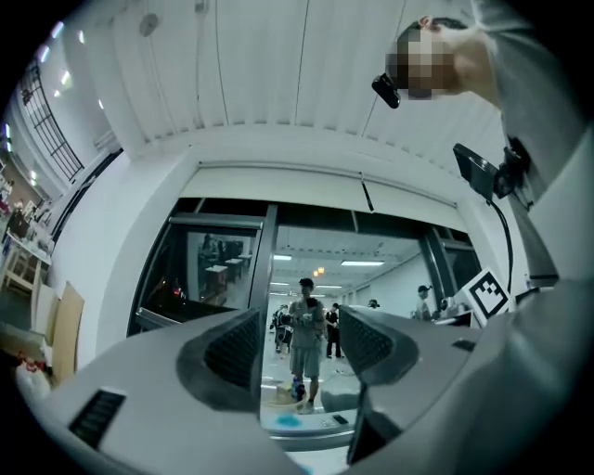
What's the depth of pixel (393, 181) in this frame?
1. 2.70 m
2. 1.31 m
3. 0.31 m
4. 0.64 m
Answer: 2.
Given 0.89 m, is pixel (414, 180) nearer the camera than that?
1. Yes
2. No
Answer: 2.
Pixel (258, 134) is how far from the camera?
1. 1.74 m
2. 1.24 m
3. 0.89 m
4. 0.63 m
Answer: 2.
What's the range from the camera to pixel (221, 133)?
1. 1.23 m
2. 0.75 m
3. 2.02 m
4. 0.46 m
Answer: 1.
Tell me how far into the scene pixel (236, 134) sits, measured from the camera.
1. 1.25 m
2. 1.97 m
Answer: 1.
